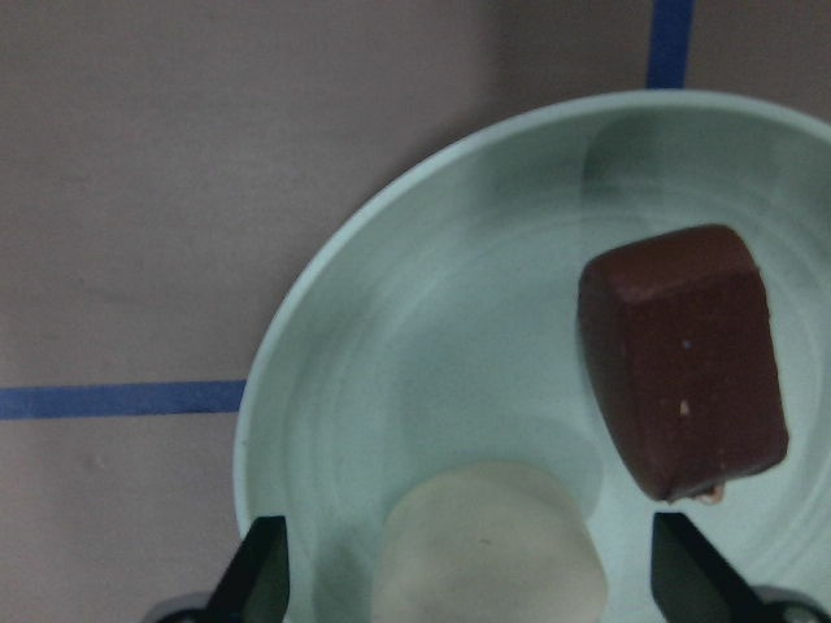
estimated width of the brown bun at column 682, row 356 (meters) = 0.041
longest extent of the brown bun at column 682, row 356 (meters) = 0.061
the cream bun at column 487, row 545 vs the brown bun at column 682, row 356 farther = cream bun
